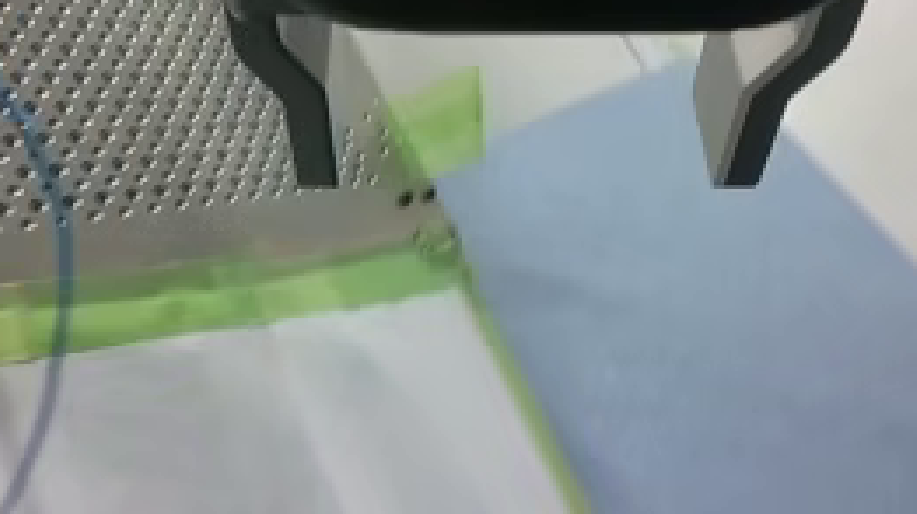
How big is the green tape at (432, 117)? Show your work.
Actual size ≈ 6.7 cm
Opposite edges: (401, 143), (479, 112)
Size in pixels = sqrt((479 - 401)^2 + (143 - 112)^2) = 84 px
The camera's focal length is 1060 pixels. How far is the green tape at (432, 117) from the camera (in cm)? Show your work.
Distance from the camera = focal length * actual size / size in pixels = 1060 * 6.7 / 84 = 84.5 cm
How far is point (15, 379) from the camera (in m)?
0.497
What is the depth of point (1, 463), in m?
0.472
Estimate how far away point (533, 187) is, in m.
1.029
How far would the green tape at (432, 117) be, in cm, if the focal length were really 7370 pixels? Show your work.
Distance from the camera = focal length * actual size / size in pixels = 7370 * 6.7 / 84 = 587.8 cm
